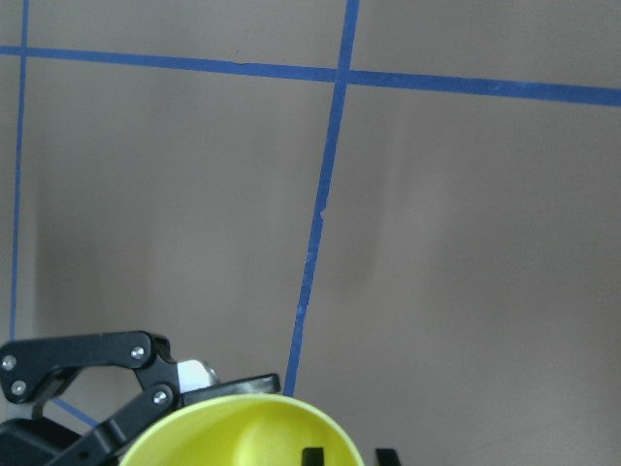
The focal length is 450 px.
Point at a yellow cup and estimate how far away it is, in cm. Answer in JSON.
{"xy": [236, 429], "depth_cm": 19.1}
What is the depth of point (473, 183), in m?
0.298
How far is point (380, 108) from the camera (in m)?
0.322
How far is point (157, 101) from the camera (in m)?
0.419
